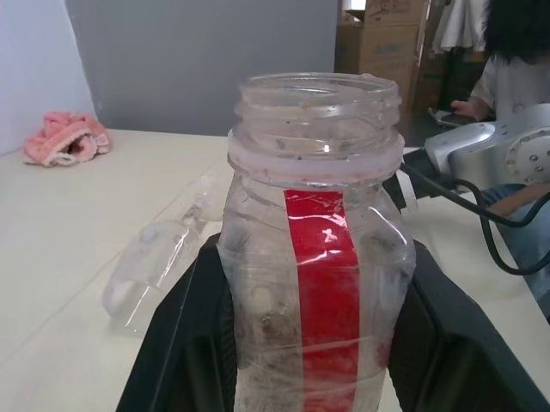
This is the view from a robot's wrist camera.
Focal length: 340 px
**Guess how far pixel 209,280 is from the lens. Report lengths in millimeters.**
70 millimetres

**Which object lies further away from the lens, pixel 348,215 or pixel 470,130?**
pixel 470,130

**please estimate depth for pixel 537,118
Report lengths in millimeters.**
266 millimetres

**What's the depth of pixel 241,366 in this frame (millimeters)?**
74 millimetres

